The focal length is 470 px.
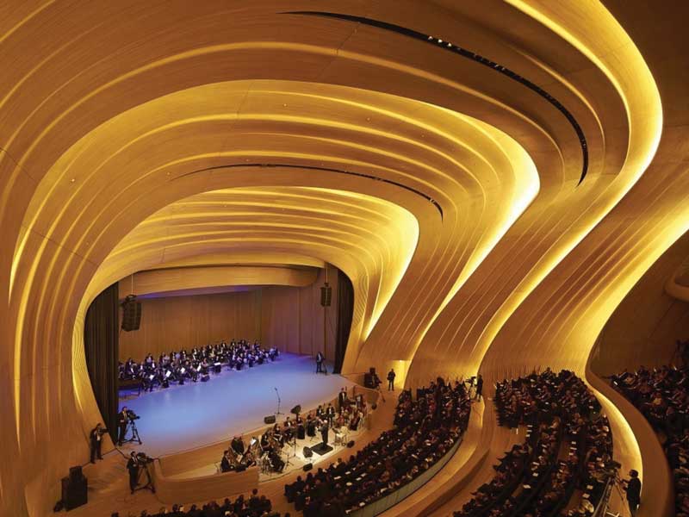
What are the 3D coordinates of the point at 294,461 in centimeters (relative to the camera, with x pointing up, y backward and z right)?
(-519, -1197, -129)

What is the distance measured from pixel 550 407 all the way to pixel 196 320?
57.7 ft

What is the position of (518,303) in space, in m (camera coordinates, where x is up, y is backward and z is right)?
(-1.60, -16.53, 6.16)

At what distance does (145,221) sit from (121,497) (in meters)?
6.29

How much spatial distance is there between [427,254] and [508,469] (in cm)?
758

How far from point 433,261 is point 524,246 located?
3.09 meters

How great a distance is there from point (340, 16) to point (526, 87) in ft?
9.29

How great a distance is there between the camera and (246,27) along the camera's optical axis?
4.14 metres

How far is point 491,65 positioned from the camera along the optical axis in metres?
5.44

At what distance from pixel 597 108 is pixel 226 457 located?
10.1m

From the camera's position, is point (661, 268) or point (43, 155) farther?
point (661, 268)

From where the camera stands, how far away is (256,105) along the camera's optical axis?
22.8ft

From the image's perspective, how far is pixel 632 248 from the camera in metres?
13.8

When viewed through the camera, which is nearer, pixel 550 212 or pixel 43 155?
pixel 43 155

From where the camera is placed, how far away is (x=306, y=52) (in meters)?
4.84

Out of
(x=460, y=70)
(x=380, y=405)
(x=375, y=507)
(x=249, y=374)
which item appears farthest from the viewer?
(x=249, y=374)

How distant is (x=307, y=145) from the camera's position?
849 cm

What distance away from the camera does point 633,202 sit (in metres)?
10.5

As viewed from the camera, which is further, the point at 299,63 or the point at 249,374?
the point at 249,374

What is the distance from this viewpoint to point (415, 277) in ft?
54.4

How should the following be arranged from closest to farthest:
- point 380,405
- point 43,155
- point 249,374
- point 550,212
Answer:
1. point 43,155
2. point 550,212
3. point 380,405
4. point 249,374

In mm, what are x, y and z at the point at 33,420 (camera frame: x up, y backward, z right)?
(-2803, -8078, -5375)

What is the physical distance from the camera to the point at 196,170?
8570mm
